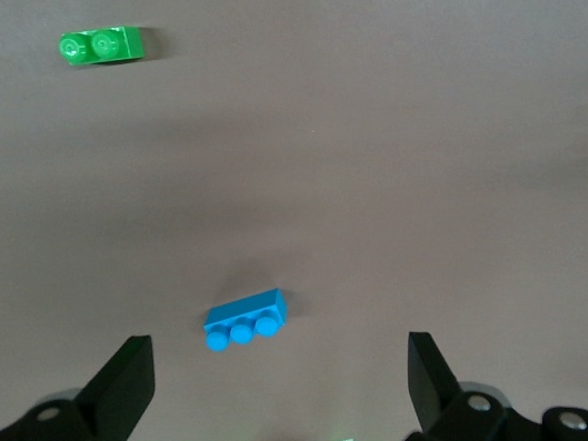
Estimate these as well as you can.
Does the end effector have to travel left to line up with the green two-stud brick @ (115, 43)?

yep

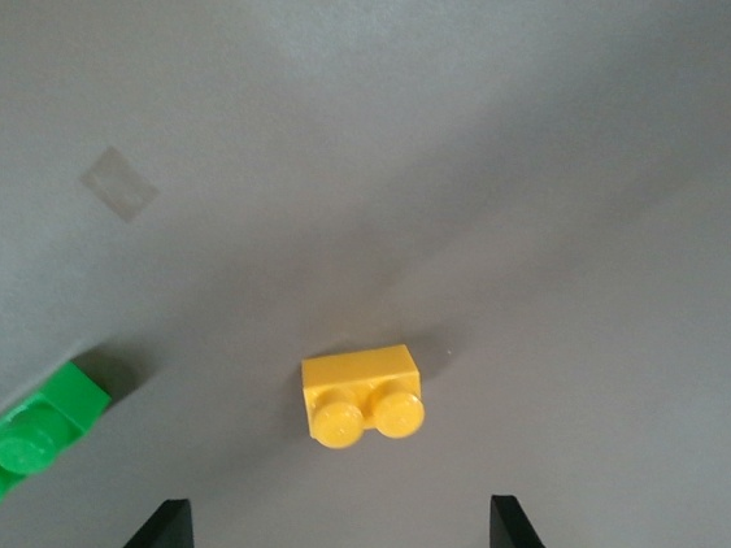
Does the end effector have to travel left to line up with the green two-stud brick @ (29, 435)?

yep

